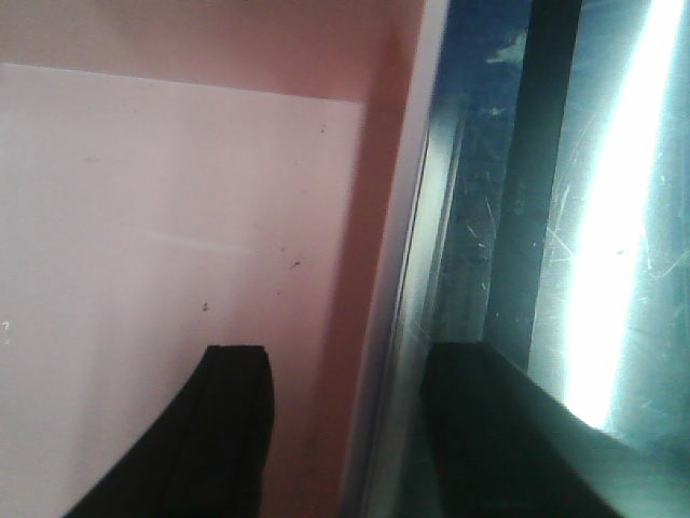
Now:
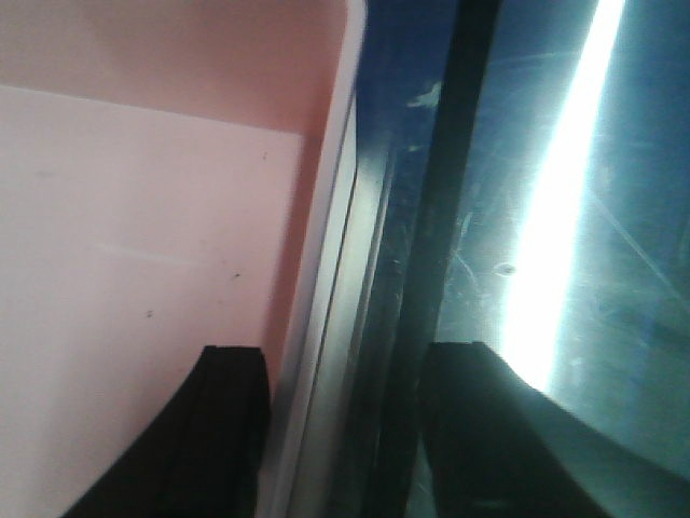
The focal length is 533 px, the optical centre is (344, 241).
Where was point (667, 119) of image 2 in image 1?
out of view
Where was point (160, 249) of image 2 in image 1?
[212, 237]
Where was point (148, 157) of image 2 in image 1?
[195, 135]
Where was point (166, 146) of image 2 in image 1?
[214, 122]
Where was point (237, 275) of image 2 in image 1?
[297, 264]
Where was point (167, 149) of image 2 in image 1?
[215, 126]
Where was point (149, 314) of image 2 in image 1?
[203, 307]
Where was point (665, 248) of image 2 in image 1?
out of view
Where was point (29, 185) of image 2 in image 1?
[72, 170]
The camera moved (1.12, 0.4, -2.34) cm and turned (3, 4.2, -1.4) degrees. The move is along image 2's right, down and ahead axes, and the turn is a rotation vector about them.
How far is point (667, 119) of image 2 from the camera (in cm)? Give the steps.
In image 1: out of view, so can't triangulate
Estimated depth ≈ 21.9 cm
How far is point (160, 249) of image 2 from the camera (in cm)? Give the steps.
In image 1: (212, 237)
Lens distortion: small
With the camera's turn undone = (212, 237) rotated by (-3, -4.2, 1.4) degrees = (169, 261)
Disparity in y = 261 − 249 = 12 px
Pixels from centre = 261 − 241 = 20 px
Depth = (focal length × move down − pixels from centre × move ahead) / disparity = (533 × 0.4 − 20 × (-2.34)) / 12 = (213.2 − (-46.8)) / 12 = 260 / 12 = 21.7 cm
